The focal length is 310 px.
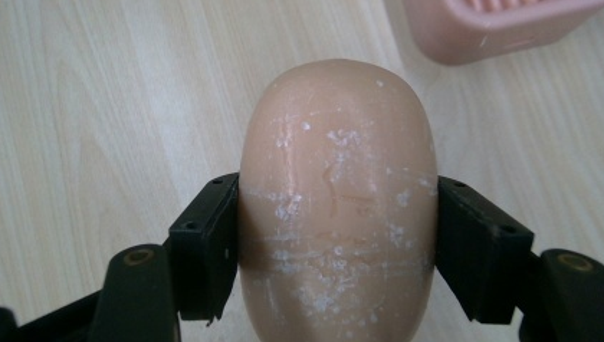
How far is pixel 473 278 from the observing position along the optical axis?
7.0cm

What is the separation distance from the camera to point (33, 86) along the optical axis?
0.161 m

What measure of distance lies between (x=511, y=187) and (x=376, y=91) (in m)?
0.122

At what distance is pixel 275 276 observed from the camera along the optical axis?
74mm

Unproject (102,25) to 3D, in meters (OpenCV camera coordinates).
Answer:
(-0.105, -0.077, 0.163)

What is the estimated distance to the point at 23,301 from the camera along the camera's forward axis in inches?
6.07

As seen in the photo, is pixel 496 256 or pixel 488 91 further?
pixel 488 91

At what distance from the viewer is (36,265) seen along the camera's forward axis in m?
0.155

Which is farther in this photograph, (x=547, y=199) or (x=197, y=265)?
(x=547, y=199)

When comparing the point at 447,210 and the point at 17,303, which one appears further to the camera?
the point at 17,303

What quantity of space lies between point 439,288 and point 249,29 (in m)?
0.162

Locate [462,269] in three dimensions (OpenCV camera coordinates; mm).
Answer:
(39, 24, 75)

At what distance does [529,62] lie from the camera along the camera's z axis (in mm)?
159

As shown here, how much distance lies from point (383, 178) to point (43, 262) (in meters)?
0.176

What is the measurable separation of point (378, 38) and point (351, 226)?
12.5cm

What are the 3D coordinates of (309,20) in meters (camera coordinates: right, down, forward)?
(0.004, -0.078, 0.162)

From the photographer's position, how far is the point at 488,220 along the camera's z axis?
0.068 metres

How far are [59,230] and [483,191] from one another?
0.699 feet

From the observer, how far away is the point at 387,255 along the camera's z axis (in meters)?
0.071

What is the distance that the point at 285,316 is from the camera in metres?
0.073
